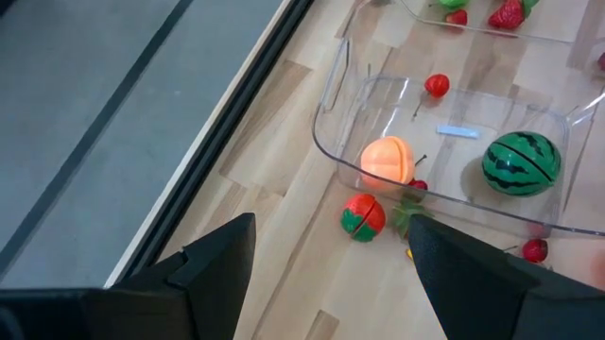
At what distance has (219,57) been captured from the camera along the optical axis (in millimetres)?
1481

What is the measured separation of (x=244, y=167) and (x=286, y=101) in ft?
0.322

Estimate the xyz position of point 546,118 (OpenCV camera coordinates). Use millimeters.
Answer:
(264, -60, 330)

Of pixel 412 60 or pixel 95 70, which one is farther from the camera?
pixel 95 70

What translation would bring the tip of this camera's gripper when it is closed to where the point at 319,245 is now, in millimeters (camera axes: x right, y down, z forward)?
(6, 57, 216)

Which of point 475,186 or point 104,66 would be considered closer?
point 475,186

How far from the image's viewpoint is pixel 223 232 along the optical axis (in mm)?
86

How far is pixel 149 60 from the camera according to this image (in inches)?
61.16

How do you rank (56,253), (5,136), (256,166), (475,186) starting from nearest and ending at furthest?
(475,186)
(256,166)
(56,253)
(5,136)

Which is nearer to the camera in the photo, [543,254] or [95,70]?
[543,254]

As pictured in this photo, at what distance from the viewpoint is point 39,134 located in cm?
152.3

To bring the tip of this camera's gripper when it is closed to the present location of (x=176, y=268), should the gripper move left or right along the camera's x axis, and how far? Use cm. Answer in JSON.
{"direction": "left", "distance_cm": 3.8}

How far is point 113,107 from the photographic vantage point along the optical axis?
59.14 inches

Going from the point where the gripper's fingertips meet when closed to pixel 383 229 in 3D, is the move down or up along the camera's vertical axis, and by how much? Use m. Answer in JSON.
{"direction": "down", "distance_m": 0.039}

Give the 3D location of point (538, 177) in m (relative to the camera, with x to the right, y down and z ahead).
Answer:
(0.201, 0.003, 0.261)

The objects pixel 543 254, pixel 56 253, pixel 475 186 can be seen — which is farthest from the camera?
pixel 56 253

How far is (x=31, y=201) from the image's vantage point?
4.641 feet

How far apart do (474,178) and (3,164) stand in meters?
2.045

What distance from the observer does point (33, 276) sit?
51.28 inches

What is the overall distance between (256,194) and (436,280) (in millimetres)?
281

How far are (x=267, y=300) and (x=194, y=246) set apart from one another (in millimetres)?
264

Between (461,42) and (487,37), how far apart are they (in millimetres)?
31

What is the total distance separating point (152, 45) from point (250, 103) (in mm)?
1510

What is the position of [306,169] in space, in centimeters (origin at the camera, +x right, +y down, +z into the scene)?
(0.2, -0.5, 35.2)

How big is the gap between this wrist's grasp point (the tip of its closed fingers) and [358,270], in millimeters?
223

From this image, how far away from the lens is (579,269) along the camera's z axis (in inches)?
11.18

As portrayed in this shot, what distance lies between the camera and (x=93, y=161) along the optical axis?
1.426 meters
